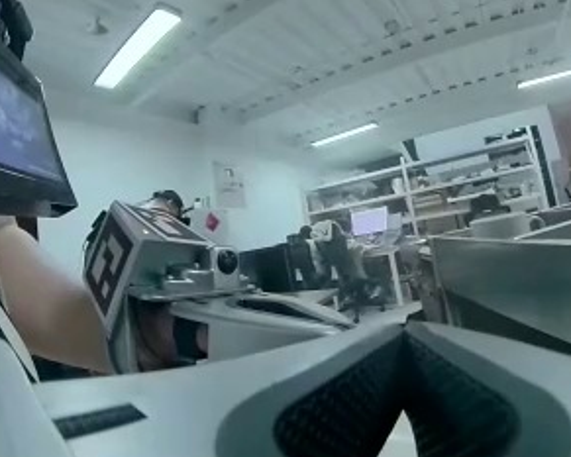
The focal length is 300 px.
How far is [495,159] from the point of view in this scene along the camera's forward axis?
9.167 ft

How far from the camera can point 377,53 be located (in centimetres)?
260.6

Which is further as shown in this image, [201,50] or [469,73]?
[469,73]

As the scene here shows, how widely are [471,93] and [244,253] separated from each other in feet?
10.608

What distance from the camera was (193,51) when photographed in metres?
2.357

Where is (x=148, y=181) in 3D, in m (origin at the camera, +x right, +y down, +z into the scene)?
(-1.484, -0.451, 3.303)

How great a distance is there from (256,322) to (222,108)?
410.7cm

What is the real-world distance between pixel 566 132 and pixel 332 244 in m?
3.367

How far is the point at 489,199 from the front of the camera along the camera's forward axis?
8.639 feet

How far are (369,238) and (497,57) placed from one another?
279.8 centimetres

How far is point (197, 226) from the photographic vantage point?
3.136 m

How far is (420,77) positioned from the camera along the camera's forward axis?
292.2 centimetres

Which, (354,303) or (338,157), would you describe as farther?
(338,157)

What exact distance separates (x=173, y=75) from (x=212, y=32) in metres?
0.653

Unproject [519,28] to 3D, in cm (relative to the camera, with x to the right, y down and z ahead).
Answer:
(195.6, -180.9, 166.4)

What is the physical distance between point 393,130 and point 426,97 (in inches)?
25.75

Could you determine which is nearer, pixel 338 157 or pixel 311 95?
pixel 311 95

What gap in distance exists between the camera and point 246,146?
406.1 centimetres

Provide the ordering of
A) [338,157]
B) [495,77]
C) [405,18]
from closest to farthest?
1. [405,18]
2. [495,77]
3. [338,157]

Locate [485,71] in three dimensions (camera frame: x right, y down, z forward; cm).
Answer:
(231.7, -192.0, 266.5)

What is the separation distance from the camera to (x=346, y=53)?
8.643 feet

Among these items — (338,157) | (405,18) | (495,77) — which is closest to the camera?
(405,18)

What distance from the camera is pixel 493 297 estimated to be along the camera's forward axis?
0.837 ft
